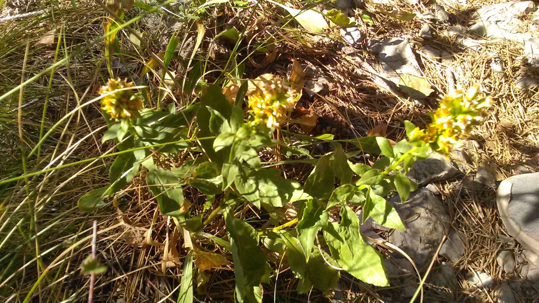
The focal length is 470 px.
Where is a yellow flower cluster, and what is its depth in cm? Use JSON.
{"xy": [453, 119], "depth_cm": 45.0}
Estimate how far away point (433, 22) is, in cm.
96.7
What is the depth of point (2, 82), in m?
0.75
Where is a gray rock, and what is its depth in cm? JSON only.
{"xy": [420, 226], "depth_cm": 70.2}
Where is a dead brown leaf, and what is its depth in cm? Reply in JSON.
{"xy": [209, 260], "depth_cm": 58.9}
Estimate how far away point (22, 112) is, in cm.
71.4
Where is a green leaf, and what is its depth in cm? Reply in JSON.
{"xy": [246, 259], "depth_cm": 53.7}
